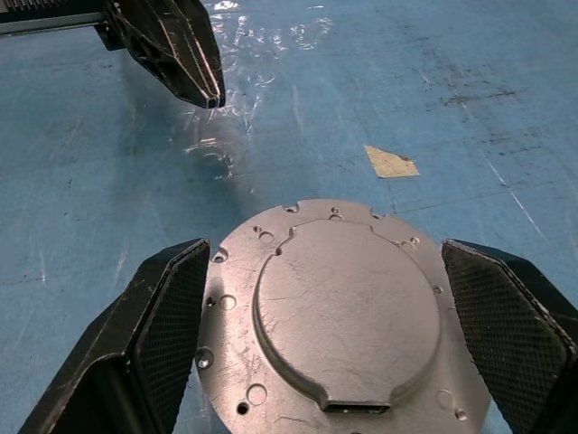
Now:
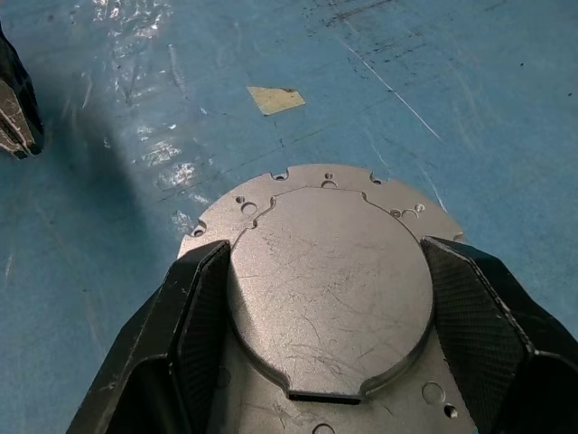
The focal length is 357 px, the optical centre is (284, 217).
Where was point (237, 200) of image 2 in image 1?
moved
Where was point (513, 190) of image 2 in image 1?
out of view
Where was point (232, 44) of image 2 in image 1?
[352, 100]
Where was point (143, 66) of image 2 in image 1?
[266, 99]
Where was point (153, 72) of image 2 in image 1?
[276, 108]
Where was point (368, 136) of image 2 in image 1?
[478, 224]
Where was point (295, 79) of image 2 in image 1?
[411, 149]
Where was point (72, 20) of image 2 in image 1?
hidden
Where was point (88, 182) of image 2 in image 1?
[204, 198]
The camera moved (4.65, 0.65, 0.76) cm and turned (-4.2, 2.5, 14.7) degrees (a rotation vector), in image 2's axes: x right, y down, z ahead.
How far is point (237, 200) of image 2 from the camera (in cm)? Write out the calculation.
In image 1: it moved, so can't triangulate
Depth ~ 11.6 cm
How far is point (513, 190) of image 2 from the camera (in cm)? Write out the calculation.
In image 1: out of view, so can't triangulate
Depth ~ 15.2 cm
